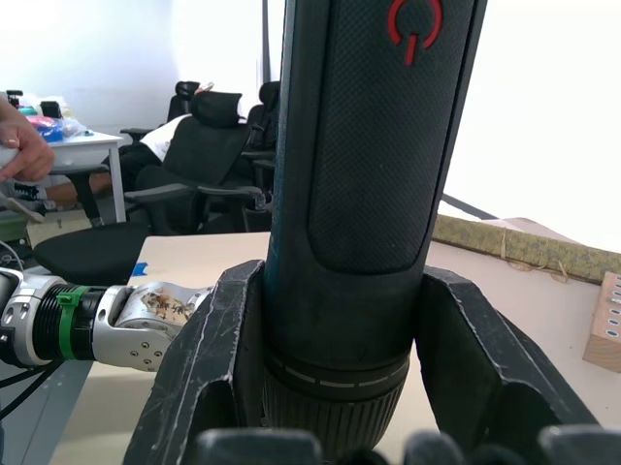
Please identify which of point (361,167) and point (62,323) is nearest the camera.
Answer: point (361,167)
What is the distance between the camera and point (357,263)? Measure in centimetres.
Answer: 7.2 cm
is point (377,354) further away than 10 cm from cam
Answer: nope
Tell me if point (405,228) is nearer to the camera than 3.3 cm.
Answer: nope
